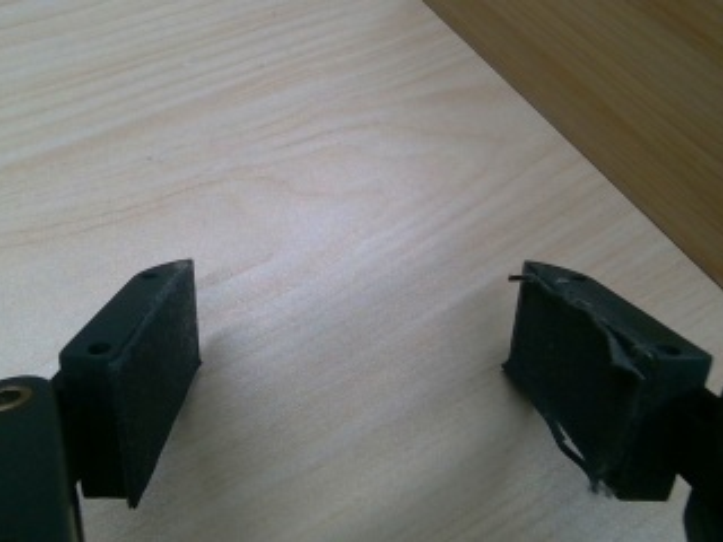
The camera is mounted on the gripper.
### the depth at the spot at pixel (658, 461)? [cm]
Roughly 6.8 centimeters

### distance from camera to the spot at pixel (310, 86)? [cm]
Roughly 14.7 centimeters

### The spot at pixel (222, 147) to the spot at pixel (658, 461), how far? [cm]
Roughly 11.7 centimeters

### Q: distance between the spot at pixel (120, 138) and the spot at pixel (215, 278)? [cm]
Roughly 5.5 centimeters

### Give the depth of the spot at pixel (120, 138) relative to the camera. [cm]
Roughly 13.2 centimeters

